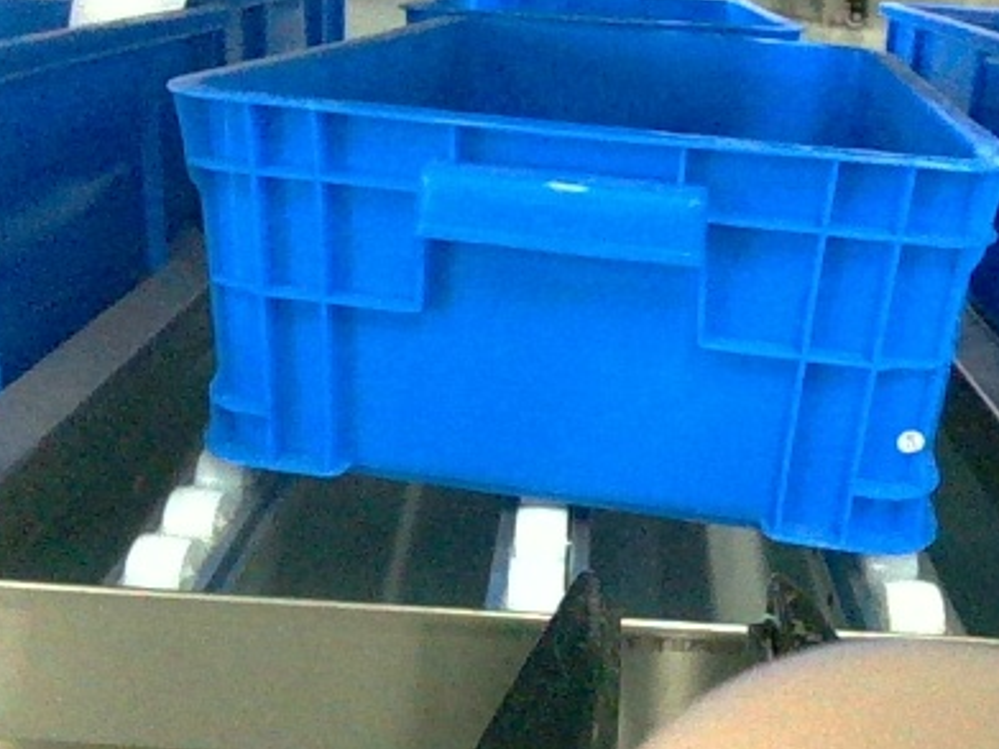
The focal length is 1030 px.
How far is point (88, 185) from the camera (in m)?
0.540
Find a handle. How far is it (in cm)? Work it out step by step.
Pixel: (494, 205)
Edges: (419, 199), (704, 228)
Span in the image = sqrt((704 - 419)**2 + (228 - 199)**2) = 286 px
Real span ~ 10.2 cm
Depth = focal length * real span / span in the image = 1030 * 10.2 / 286 = 36.7 cm
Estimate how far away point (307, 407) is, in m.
0.431
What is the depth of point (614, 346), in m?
0.398
